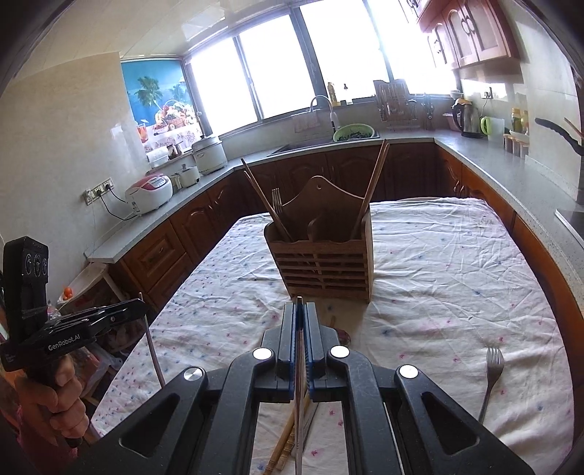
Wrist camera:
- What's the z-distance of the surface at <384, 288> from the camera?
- 13.8 inches
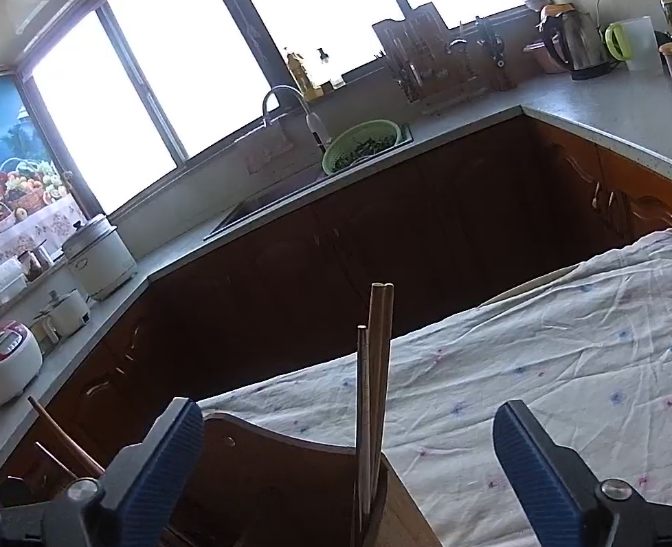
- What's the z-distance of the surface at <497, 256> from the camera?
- 51.5 inches
